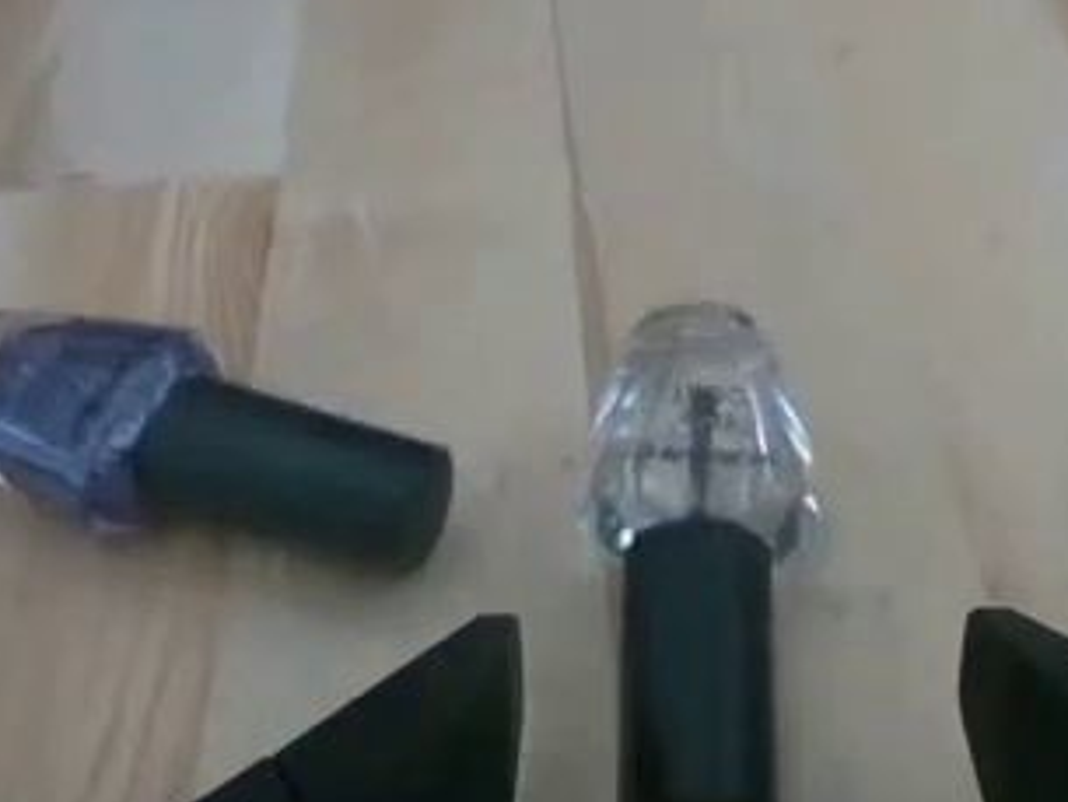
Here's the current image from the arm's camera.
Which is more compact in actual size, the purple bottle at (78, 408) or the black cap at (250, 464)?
The black cap.
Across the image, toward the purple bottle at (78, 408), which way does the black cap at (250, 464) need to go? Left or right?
Left.
